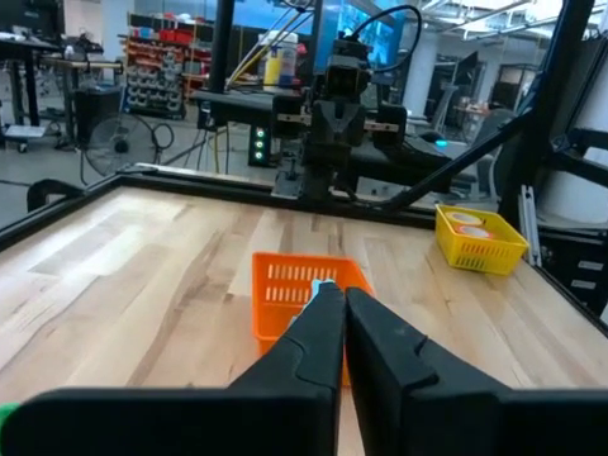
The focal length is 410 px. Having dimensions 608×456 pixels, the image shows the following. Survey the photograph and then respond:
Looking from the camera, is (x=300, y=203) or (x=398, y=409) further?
(x=300, y=203)

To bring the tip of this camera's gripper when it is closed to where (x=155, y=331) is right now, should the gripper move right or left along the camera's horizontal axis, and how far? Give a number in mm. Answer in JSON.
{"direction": "left", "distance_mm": 162}

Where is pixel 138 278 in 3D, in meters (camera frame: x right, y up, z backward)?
(-0.201, -0.061, -0.498)

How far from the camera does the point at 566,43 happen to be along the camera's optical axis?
0.627 meters

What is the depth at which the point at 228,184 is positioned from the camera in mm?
809

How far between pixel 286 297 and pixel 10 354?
268mm

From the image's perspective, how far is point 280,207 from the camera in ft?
2.536

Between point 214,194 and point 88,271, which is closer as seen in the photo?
point 88,271

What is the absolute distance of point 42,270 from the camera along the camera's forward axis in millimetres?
484

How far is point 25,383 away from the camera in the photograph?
13.51 inches

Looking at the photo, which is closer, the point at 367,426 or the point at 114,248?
the point at 367,426

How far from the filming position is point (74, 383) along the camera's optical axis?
342mm

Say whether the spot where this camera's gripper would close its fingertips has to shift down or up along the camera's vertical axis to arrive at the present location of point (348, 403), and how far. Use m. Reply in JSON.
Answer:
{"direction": "down", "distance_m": 0.131}

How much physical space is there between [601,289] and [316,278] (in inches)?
22.51

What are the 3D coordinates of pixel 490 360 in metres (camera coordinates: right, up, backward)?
(0.198, -0.141, -0.431)

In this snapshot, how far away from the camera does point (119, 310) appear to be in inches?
17.32

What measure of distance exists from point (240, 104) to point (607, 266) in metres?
0.822

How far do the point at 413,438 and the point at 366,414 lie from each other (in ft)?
0.086

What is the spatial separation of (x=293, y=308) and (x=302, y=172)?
388 mm

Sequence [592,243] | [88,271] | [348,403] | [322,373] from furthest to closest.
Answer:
[592,243] > [88,271] > [348,403] > [322,373]

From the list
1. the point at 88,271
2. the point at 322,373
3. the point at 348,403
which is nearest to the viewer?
the point at 322,373

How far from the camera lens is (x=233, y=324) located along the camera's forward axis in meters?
0.439

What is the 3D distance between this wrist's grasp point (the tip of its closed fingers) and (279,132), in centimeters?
51.2

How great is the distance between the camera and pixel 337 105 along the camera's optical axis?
0.572 meters

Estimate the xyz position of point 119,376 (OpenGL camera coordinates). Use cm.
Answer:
(-16.2, -13.1, -35.7)

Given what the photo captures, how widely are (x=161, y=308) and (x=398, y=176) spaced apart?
63.0 cm

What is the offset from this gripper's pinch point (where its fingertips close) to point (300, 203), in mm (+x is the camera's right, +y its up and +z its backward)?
(-17, 65, -652)
